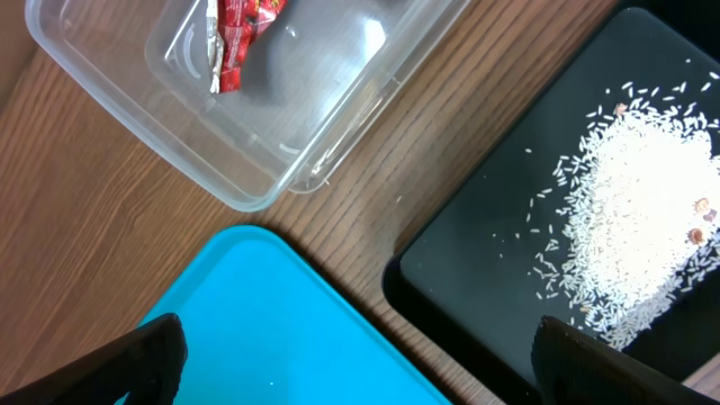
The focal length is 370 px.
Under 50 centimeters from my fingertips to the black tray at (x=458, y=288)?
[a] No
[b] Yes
[b]
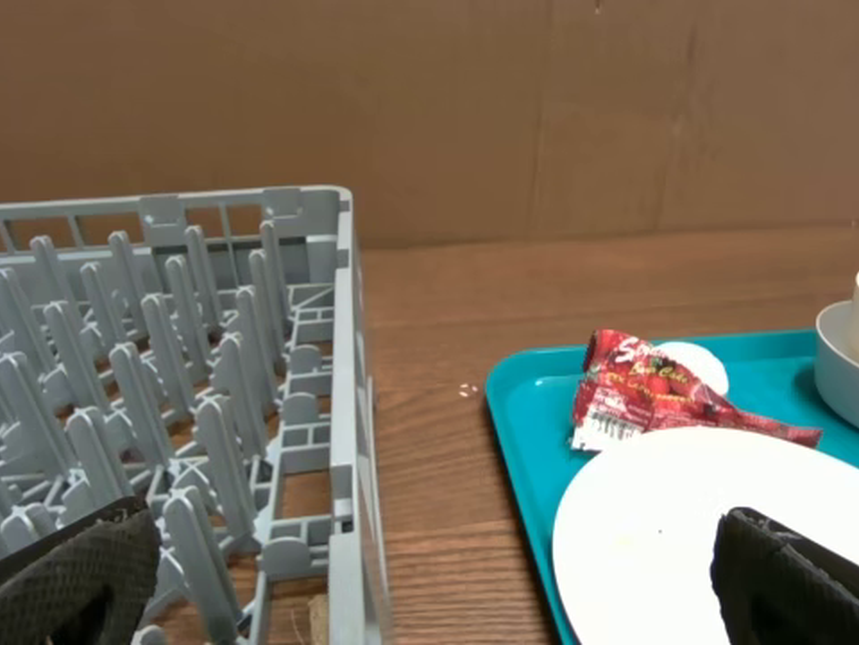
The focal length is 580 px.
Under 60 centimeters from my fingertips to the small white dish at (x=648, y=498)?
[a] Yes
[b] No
[a]
